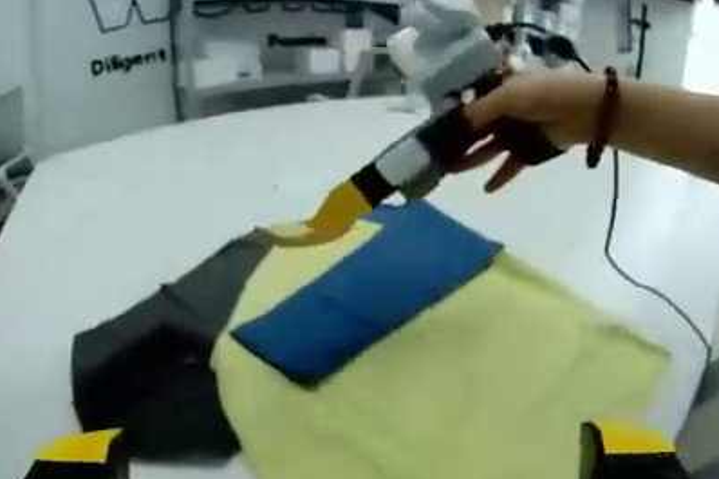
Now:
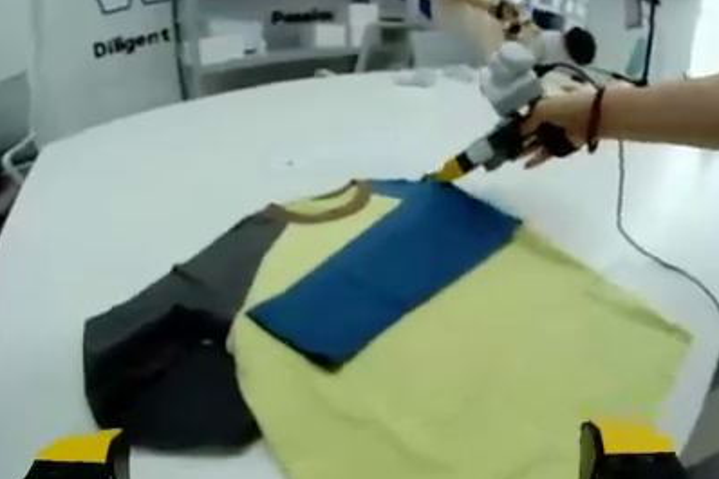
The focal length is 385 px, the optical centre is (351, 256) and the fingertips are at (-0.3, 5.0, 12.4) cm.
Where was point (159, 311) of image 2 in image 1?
[146, 329]
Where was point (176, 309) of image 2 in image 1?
[162, 327]
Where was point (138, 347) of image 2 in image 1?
[124, 363]
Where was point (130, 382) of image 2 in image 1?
[117, 396]
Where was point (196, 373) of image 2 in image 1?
[179, 389]
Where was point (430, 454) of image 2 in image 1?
[405, 472]
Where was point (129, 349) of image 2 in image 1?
[115, 365]
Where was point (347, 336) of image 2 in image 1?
[325, 357]
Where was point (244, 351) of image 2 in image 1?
[226, 369]
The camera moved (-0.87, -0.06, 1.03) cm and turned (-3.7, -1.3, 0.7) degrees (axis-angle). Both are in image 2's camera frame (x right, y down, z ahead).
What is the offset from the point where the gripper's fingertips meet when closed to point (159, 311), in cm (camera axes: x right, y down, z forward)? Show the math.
Same point in image 1: (146, 329)
Lens distortion: too large to triangulate
Depth ≈ 30.1 cm
Right of the camera ≈ -16.6 cm
Down from the camera ≈ 4.8 cm
From the fingertips = (right, down, depth) − fingertips = (-16.6, 4.8, 30.1) − (-0.3, 5.0, 12.4) = (-16.3, -0.2, 17.7) cm
Between the fingers? no
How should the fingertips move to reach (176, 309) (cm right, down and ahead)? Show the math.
Same point in image 1: (162, 327)
Lens distortion: too large to triangulate
Depth ≈ 27.7 cm
Right of the camera ≈ -13.7 cm
Down from the camera ≈ 4.2 cm
From the fingertips = (right, down, depth) − fingertips = (-13.7, 4.2, 27.7) − (-0.3, 5.0, 12.4) = (-13.4, -0.8, 15.3) cm
Between the fingers? no
